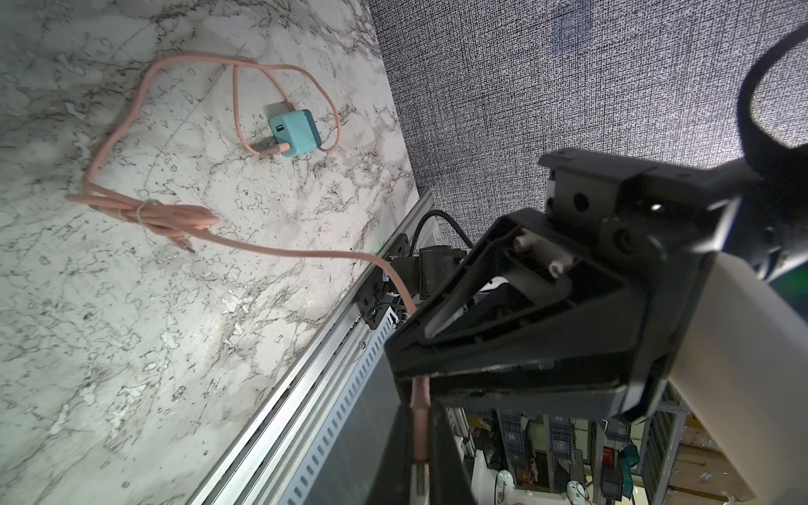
How much jaw opening does the teal plug adapter at x=294, y=131 require?
a. 454 mm
b. 47 mm
c. 101 mm
d. 214 mm
Answer:
b
How far does the camera sit from the teal plug adapter at x=294, y=131?
a. 534 mm
b. 309 mm
Answer:
b
